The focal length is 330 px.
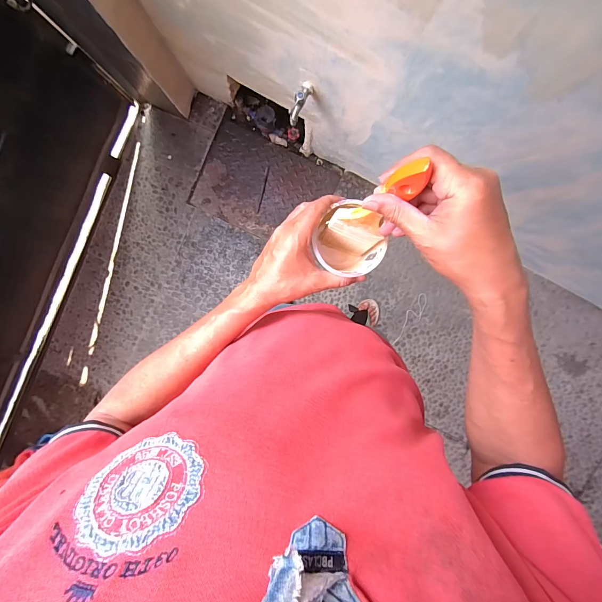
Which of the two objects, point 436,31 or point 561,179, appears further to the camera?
point 561,179

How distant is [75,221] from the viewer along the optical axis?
1.463 meters

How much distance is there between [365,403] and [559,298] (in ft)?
4.681

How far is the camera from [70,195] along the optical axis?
1.361m

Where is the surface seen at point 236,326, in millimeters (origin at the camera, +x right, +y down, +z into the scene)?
(-77, 31, 400)

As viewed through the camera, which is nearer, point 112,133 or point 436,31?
point 436,31

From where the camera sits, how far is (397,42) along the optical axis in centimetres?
59.7

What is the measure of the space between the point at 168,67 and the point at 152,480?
4.477 feet

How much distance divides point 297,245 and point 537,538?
33.1 cm

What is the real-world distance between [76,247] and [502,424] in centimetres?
175.2

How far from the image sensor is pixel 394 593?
16.4 cm

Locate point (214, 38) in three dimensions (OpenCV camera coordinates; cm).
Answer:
(-24.8, -75.5, 95.9)

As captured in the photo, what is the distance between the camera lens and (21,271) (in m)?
1.291

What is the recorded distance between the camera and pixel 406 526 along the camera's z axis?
0.194 metres

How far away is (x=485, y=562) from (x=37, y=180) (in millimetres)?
1537

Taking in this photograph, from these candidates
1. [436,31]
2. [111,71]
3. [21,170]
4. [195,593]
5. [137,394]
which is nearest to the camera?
[195,593]

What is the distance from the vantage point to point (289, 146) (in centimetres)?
138.7

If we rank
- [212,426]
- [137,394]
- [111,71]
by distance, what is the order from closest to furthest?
[212,426] → [137,394] → [111,71]

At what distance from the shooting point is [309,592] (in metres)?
0.143

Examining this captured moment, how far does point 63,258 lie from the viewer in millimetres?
1480

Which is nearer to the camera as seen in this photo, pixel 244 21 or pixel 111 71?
pixel 244 21

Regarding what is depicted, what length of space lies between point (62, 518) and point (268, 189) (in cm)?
135.4

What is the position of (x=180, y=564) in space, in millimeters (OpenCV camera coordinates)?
(-58, 127, 160)
